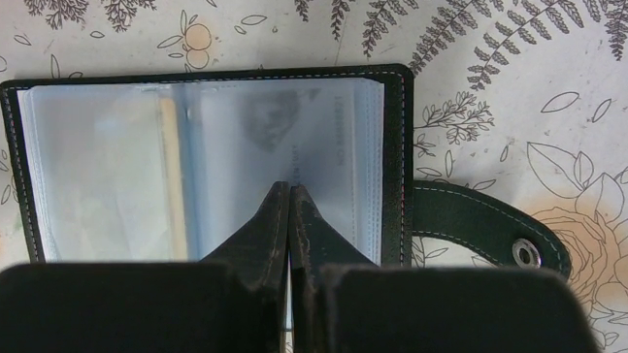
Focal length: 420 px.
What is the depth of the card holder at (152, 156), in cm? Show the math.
True size ≈ 15.8 cm
Opposite edges: (13, 164), (411, 164)
Apparent size = 411 - 13 = 398 px
Depth = focal length * true size / apparent size = 420 * 15.8 / 398 = 16.7 cm
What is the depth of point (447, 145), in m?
0.149
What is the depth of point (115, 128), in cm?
15.9
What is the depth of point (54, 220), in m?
0.171
